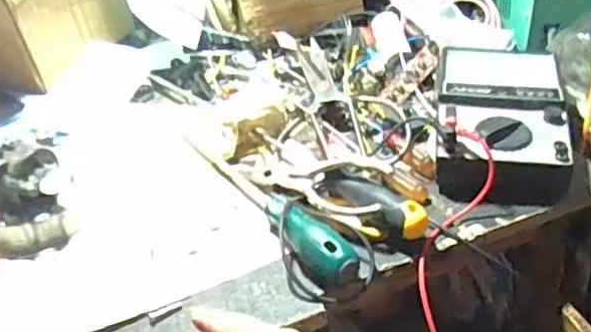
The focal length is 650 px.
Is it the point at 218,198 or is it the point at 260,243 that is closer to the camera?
the point at 260,243

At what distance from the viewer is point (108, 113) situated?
653mm

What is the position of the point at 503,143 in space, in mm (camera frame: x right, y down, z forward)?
(167, -18, 504)

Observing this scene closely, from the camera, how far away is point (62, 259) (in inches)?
19.66

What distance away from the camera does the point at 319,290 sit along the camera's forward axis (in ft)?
1.458

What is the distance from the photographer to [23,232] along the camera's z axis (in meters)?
0.502

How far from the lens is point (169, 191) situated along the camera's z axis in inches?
22.25

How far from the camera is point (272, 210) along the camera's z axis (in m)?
0.486

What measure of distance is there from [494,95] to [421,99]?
92mm

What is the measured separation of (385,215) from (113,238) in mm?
206

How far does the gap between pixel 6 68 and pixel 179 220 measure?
0.909 ft

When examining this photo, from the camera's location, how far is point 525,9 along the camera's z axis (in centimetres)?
65.8

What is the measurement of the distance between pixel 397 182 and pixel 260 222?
11.3 centimetres

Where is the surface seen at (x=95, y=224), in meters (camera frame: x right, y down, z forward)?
(-0.153, 0.045, 0.531)

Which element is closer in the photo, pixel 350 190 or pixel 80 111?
pixel 350 190

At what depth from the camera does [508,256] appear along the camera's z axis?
557mm

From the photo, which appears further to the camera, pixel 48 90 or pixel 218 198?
pixel 48 90

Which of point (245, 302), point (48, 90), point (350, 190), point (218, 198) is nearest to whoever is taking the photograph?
point (245, 302)

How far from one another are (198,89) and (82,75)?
11.9cm

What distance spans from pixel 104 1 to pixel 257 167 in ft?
0.966

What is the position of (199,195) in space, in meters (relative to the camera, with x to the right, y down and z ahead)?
(-0.078, 0.024, 0.556)

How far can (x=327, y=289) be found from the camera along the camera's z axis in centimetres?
44.7

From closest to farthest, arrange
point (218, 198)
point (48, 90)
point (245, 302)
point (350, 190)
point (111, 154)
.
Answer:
point (245, 302), point (350, 190), point (218, 198), point (111, 154), point (48, 90)
